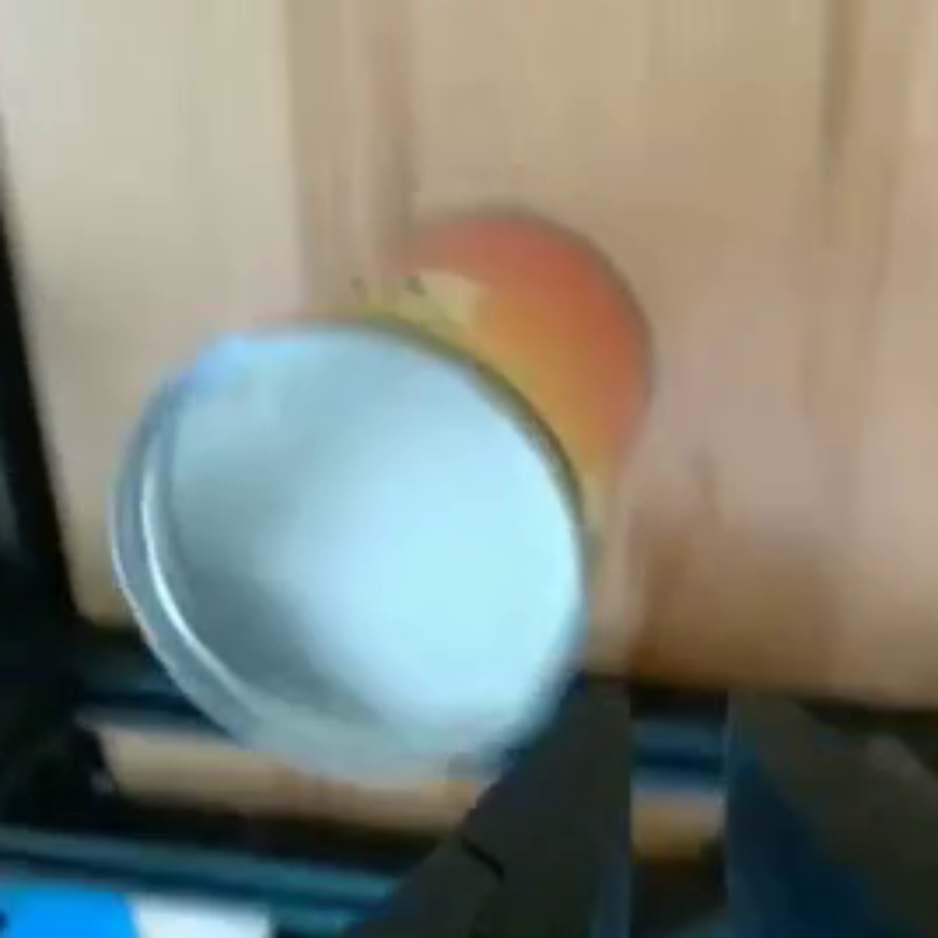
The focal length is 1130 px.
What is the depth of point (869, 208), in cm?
21.3
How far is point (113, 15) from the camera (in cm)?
22.2
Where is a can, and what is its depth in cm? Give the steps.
Pixel: (372, 460)
Edges: (146, 415), (594, 541)
Size in pixels = √((594 - 146)² + (541 - 415)²) = 465 px
Physical size ≈ 6.2 cm
Distance from the camera = focal length · physical size / size in pixels = 1130 · 6.2 / 465 = 15.1 cm
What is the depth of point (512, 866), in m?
0.07
